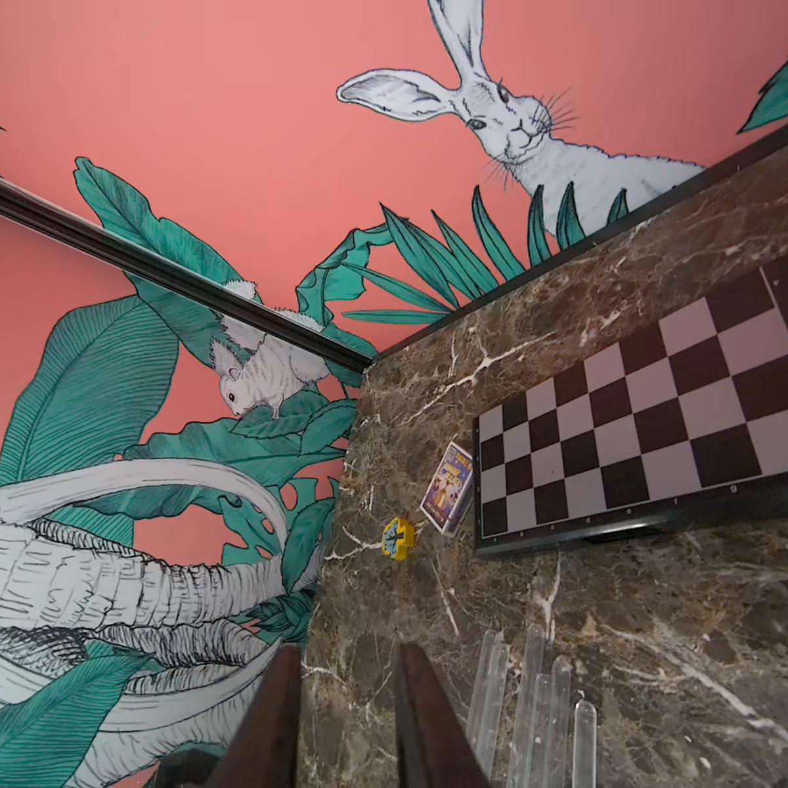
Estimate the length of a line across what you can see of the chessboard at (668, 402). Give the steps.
Physical size ≈ 14.4 cm
Edge pixels: (655, 321), (688, 524)
Size in the image = sqrt((688 - 655)^2 + (524 - 321)^2) = 206 px
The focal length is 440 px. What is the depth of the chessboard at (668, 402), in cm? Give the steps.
Distance from the camera = focal length * physical size / size in the image = 440 * 14.4 / 206 = 30.8 cm
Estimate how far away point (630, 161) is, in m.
0.416
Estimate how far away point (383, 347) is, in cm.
86.2
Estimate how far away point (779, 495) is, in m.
0.248
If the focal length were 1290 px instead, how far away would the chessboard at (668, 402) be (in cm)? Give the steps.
Distance from the camera = focal length * physical size / size in the image = 1290 * 14.4 / 206 = 90.2 cm
